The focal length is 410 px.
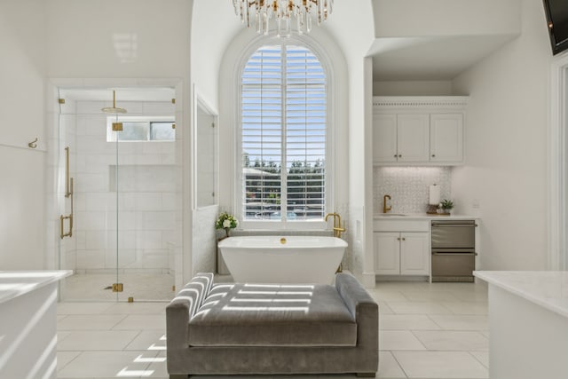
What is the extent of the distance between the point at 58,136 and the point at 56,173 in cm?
41

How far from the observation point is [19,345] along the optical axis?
6.28ft

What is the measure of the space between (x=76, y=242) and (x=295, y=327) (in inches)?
123

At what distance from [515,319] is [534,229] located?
275cm

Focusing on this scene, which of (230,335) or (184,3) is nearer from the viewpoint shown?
(230,335)

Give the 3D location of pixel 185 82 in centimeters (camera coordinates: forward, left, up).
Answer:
(446, 107, 116)

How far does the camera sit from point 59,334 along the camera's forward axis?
11.5ft

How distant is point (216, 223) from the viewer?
19.1 ft

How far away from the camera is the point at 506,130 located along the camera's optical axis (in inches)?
185

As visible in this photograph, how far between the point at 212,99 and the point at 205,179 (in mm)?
1152

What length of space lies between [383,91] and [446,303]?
10.4 feet

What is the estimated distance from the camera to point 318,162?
6164 millimetres

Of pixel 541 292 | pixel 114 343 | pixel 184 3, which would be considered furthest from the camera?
pixel 184 3

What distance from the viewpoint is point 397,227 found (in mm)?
5352

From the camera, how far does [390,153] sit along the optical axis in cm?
560

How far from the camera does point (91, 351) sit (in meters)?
3.11

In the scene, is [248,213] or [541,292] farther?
[248,213]

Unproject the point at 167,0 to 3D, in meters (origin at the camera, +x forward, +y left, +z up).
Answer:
(4.43, 1.26, 2.04)

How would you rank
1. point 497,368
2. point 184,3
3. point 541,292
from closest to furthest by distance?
point 541,292
point 497,368
point 184,3

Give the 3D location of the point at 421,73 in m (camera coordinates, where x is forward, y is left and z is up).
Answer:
(5.79, -1.93, 1.64)

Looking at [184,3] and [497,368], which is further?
[184,3]

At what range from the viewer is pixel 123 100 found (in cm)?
451

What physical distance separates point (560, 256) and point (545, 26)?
2.27 metres
